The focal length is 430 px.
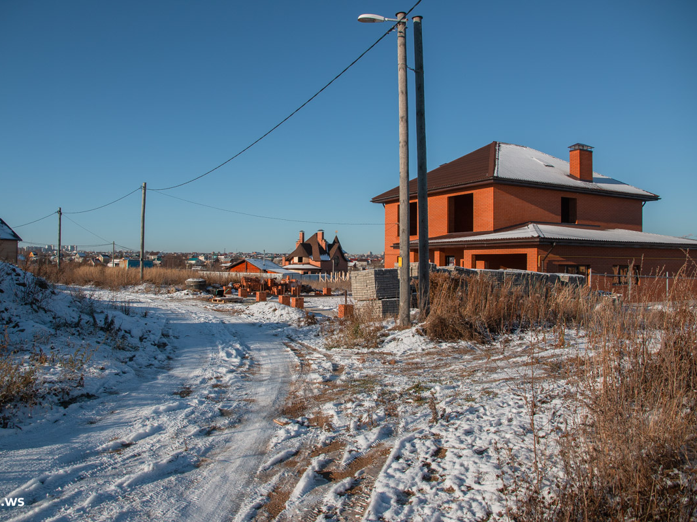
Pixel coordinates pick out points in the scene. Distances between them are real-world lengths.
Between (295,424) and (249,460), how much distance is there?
0.92 m

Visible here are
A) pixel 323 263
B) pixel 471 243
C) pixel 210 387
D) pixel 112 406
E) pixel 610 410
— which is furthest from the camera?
pixel 323 263

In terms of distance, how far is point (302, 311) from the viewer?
14175 millimetres

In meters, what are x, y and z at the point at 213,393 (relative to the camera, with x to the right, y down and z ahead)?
(-1.91, 1.86, 5.91)

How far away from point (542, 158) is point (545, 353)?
23.0m

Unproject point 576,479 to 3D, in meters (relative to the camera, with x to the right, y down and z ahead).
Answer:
(1.43, 1.38, 2.73)

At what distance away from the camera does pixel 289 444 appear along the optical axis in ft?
13.7

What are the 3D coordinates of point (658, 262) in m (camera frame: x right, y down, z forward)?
(15.99, 0.09, 22.68)

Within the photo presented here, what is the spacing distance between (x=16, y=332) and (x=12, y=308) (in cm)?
94

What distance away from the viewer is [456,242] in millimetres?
21334

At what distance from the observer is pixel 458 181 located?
22.1m

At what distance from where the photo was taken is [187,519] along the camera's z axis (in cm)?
291

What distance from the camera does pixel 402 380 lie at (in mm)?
6248

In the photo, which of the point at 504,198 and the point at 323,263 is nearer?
the point at 504,198

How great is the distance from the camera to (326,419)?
485 cm

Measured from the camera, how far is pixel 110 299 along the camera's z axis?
1611cm

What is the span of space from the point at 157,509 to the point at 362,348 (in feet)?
20.7

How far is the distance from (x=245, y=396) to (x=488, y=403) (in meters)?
3.16

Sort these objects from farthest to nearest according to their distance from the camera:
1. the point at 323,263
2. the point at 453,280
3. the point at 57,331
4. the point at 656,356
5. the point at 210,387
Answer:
1. the point at 323,263
2. the point at 453,280
3. the point at 57,331
4. the point at 210,387
5. the point at 656,356

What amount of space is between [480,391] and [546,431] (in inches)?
60.3

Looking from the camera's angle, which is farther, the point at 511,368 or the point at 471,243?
the point at 471,243

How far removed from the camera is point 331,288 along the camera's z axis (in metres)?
29.8
